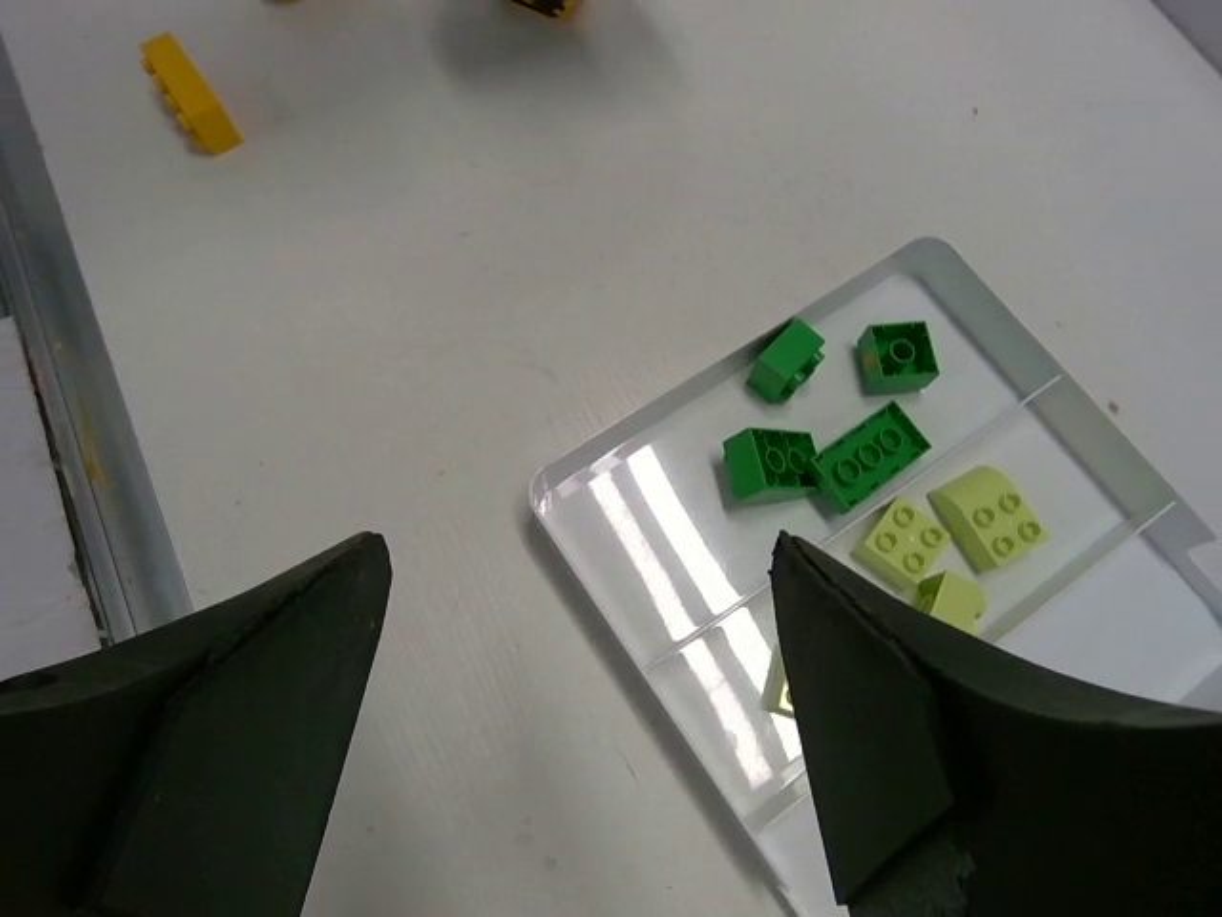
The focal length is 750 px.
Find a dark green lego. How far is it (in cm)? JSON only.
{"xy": [898, 358], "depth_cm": 40.3}
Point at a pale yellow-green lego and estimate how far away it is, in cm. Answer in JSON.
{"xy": [905, 543], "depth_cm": 36.1}
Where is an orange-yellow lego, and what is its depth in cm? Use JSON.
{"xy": [197, 109], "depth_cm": 41.6}
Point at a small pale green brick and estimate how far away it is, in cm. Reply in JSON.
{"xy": [948, 597], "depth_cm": 34.1}
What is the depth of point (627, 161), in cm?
45.1
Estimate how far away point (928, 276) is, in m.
0.421
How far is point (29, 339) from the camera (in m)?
0.407
